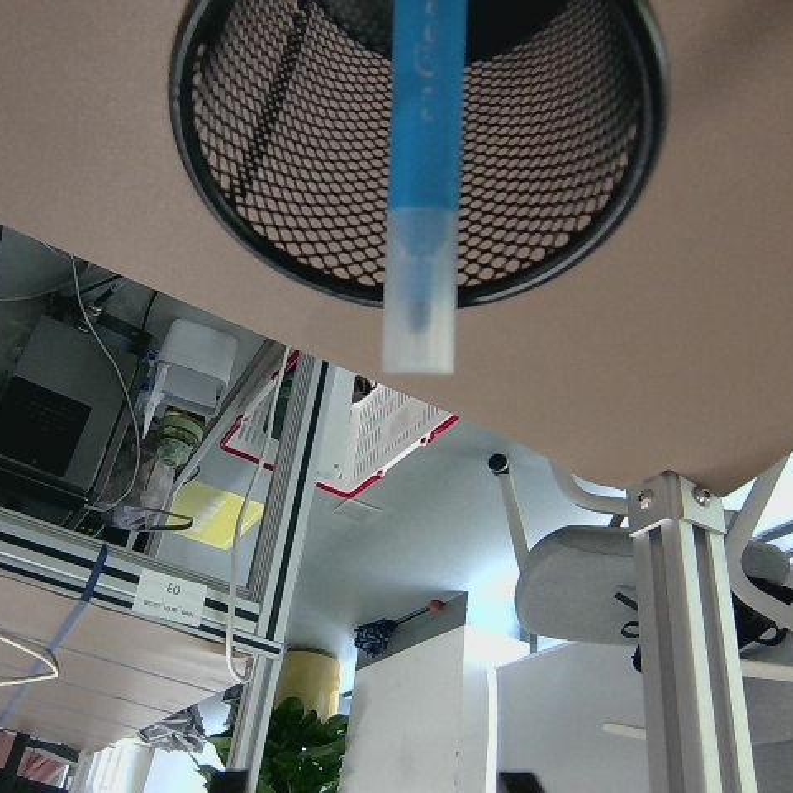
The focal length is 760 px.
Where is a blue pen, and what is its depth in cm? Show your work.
Position in the image: (417, 329)
Endpoints: (390, 185), (458, 187)
Apparent size = sqrt((458 - 390)^2 + (187 - 185)^2) = 68 px
Physical size: about 1.5 cm
Depth = focal length * physical size / apparent size = 760 * 1.5 / 68 = 16.8 cm
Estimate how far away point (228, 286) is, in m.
0.340
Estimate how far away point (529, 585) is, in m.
1.572
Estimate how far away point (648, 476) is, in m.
0.399
